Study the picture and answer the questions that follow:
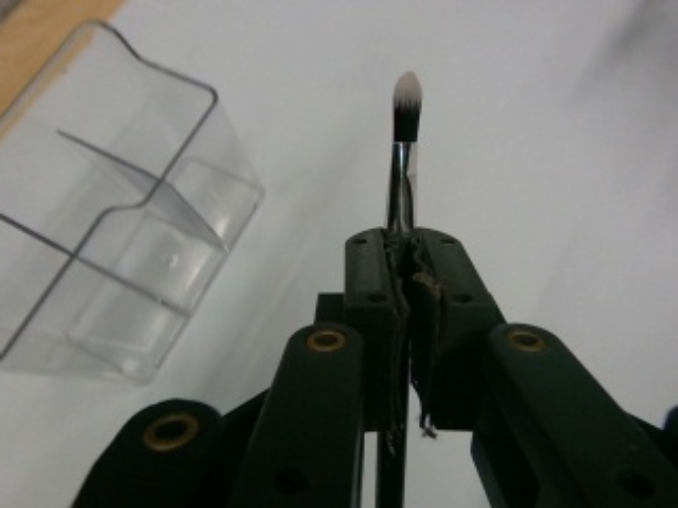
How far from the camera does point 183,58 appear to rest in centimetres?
30.8

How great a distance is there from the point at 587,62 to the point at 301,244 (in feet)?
0.696

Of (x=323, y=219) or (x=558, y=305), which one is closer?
(x=558, y=305)

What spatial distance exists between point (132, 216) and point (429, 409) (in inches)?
5.30

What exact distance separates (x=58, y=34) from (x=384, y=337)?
0.391 m

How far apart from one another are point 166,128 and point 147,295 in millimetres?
90

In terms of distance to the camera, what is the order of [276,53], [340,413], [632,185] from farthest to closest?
[276,53] > [632,185] > [340,413]

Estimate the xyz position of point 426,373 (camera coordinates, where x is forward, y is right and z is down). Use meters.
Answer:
(0.083, 0.016, 0.022)

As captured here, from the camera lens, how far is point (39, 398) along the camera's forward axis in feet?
0.792

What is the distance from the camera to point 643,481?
1.85 inches

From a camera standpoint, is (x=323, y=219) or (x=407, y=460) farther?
(x=323, y=219)

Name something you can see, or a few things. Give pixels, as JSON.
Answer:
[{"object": "makeup brush", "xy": [405, 159]}, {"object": "clear divided organizer", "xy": [87, 223]}]

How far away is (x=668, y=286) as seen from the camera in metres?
0.232

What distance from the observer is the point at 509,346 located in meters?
0.071

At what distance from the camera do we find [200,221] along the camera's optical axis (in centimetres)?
21.9

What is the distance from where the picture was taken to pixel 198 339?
0.245 meters

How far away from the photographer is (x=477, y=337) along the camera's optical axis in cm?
7.8

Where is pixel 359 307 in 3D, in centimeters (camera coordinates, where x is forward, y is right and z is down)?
(7.9, 0.4, 0.9)
